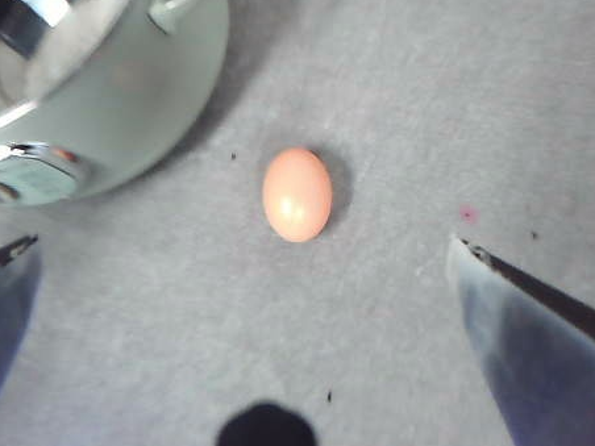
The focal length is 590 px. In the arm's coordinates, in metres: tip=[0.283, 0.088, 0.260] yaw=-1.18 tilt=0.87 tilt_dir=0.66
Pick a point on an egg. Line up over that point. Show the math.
Egg: pixel (299, 194)
Where the gripper would land: (381, 361)
Gap right in the image ≈ -0.036 m
Gap up in the image ≈ 0.089 m
Image right, in the arm's axes = (cos(yaw), sin(yaw)) = (cos(-1.18), sin(-1.18)) = (0.381, -0.925)
Image up, in the arm's axes = (-sin(yaw), cos(yaw)) = (0.925, 0.381)
Move = gap right × image right + gap up × image up = -0.036 × (0.381, -0.925) + 0.089 × (0.925, 0.381) = (0.069, 0.067) m
Target = tip + move = (0.283, 0.088) + (0.069, 0.067) = (0.352, 0.155) m
Distance to move = √(0.069² + 0.067²) = 0.096 m
Lined up before the move (within 0.02 m)? 0.096 ≥ 0.02, so no
